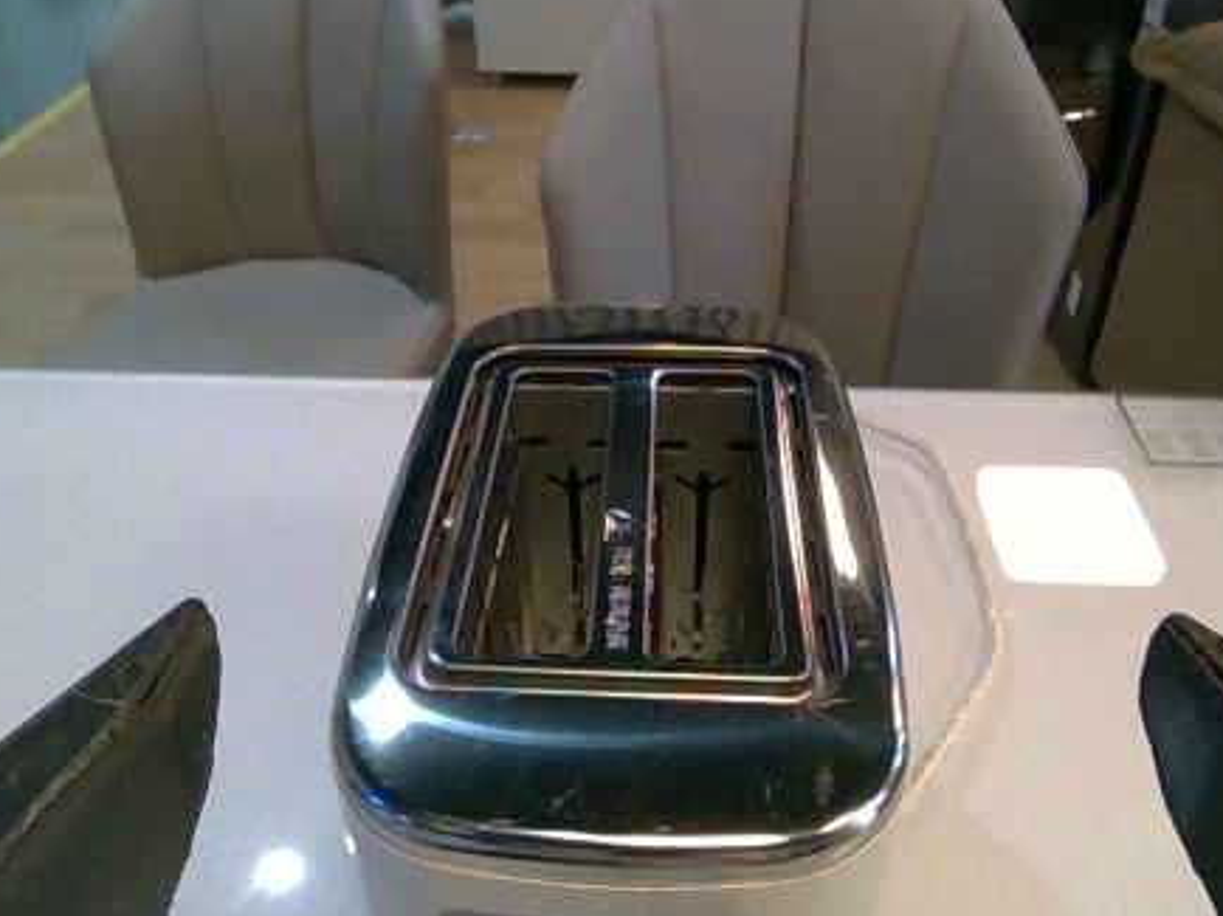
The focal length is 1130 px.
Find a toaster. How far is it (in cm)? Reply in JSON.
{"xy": [621, 722], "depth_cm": 28.1}
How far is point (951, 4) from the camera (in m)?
1.000
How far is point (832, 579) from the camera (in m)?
0.326
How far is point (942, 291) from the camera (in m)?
1.091
